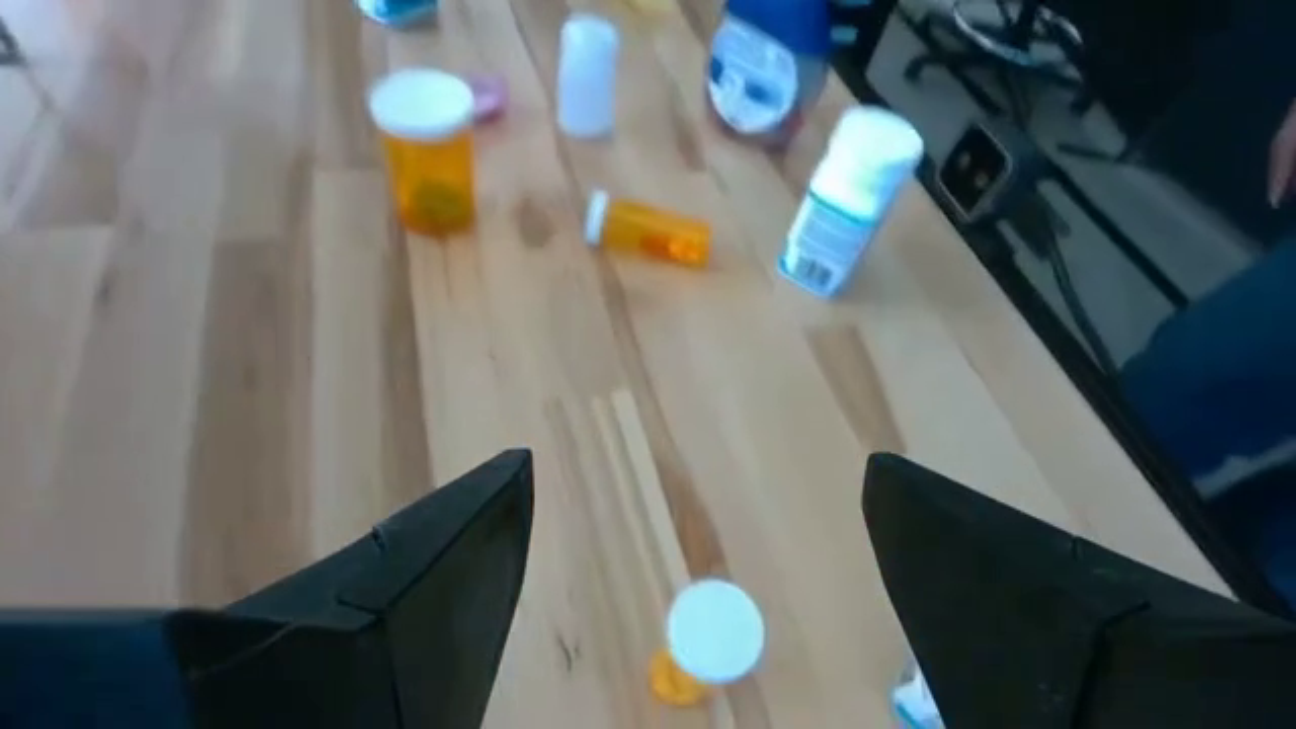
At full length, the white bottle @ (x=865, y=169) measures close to 4 inches.
